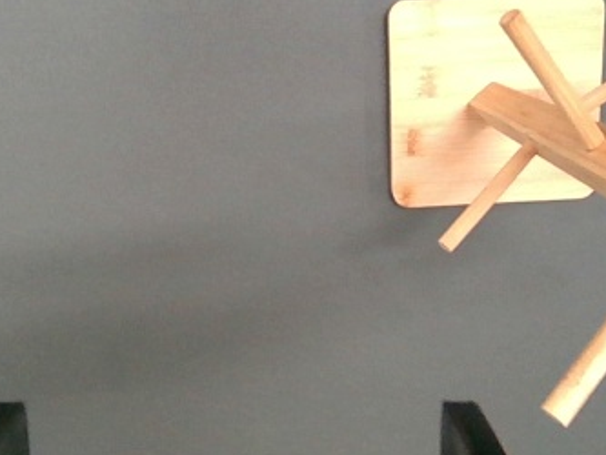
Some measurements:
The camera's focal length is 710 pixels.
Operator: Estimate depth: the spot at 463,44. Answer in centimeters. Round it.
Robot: 53 centimeters
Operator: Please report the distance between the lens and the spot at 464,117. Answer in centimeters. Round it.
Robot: 54 centimeters
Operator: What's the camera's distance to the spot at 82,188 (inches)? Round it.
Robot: 22 inches
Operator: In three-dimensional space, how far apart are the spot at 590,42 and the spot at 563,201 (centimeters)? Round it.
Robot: 13 centimeters
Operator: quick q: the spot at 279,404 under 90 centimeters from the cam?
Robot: Yep
